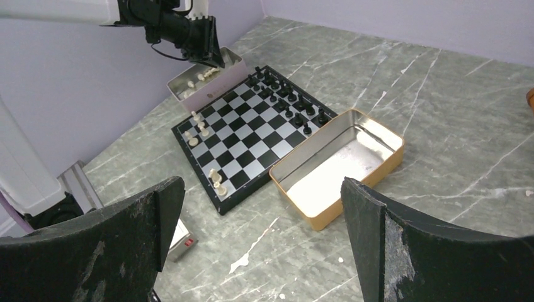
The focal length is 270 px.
What is the lateral distance, with direction, from the gripper tips to the tin tray seen at (x=354, y=149)?
0.150 m to the right
How far is the board seen at (x=254, y=135) from my fingertips?
0.403 m
Give me the range from the camera to the tin tray seen at (x=354, y=149).
0.479 m
